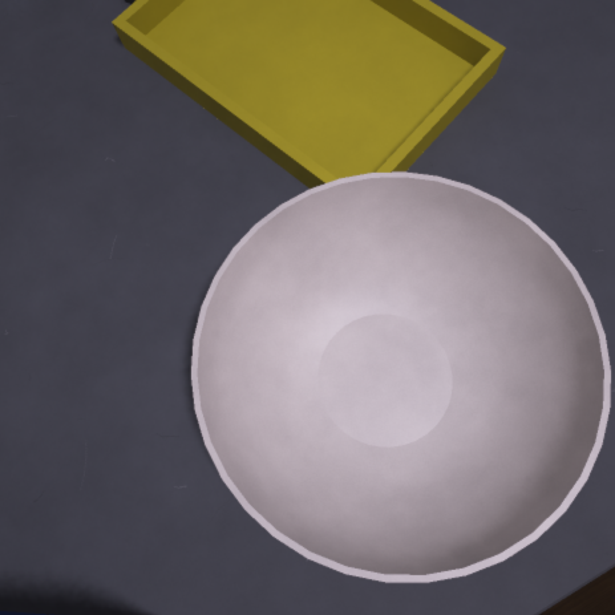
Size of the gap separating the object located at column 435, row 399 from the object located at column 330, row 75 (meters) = 0.022
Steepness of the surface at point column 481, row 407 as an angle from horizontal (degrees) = 36
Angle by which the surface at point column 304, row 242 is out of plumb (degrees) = 29
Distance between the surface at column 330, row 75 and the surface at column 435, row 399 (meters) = 0.241
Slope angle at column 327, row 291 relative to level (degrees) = 37
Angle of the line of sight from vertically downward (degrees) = 17
